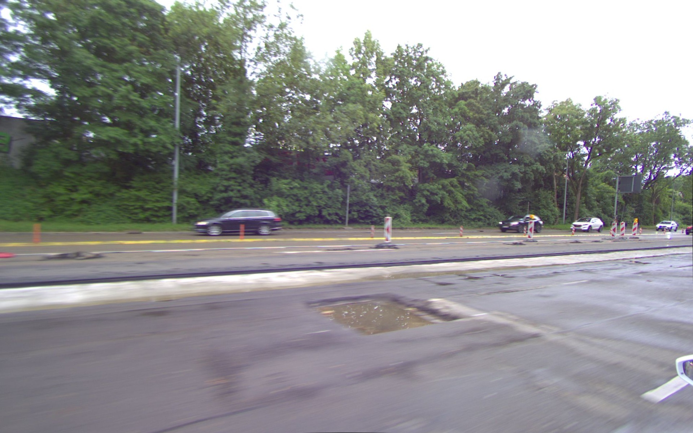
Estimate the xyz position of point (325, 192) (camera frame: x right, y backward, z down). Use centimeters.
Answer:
(-178, -2702, -195)

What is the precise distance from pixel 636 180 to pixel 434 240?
203 ft

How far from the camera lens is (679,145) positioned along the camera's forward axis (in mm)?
58188

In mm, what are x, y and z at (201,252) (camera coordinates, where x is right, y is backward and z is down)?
(-4654, -11178, 991)

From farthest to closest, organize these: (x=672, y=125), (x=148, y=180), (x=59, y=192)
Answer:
(x=672, y=125) → (x=148, y=180) → (x=59, y=192)

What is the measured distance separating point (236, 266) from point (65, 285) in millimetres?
3251

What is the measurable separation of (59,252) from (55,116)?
703 inches

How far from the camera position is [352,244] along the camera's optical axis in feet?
48.7

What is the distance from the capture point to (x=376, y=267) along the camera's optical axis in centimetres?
978

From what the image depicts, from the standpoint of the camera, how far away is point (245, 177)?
900 inches

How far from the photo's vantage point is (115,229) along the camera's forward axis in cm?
1866

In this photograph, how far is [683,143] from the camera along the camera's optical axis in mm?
55309

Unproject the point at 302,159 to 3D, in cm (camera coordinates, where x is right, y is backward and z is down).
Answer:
(-378, -2865, -462)

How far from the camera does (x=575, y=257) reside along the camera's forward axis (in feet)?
46.2

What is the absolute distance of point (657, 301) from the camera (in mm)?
6801

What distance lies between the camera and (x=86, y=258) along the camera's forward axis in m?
9.12

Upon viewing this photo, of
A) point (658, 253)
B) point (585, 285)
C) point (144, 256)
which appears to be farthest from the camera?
point (658, 253)

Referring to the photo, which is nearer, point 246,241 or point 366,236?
point 246,241

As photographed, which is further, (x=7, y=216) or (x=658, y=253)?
(x=7, y=216)

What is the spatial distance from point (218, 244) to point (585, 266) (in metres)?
12.6

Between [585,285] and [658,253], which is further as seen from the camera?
[658,253]

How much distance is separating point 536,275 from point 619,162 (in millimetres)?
63745

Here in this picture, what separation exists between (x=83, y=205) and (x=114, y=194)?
1.73 meters
